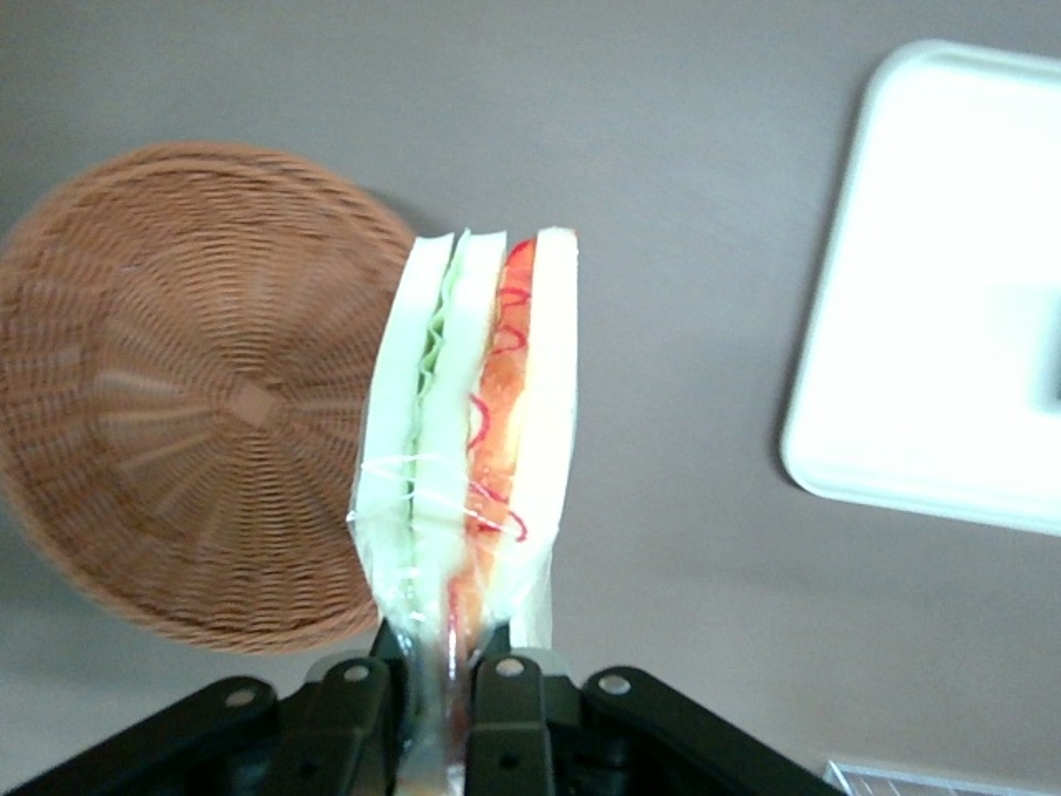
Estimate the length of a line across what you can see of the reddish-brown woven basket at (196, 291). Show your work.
True size ≈ 28.8 cm
Opposite edges: (167, 636), (216, 144)
Apparent size = √((216 − 167)² + (636 − 144)²) = 494 px
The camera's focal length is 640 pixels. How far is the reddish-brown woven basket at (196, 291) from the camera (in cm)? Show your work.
Depth = focal length × true size ÷ apparent size = 640 × 28.8 ÷ 494 = 37.3 cm
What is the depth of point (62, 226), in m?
0.346
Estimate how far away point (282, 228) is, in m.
0.374
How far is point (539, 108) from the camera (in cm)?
37.2
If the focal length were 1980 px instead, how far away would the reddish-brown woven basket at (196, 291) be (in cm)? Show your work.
Depth = focal length × true size ÷ apparent size = 1980 × 28.8 ÷ 494 = 115.4 cm
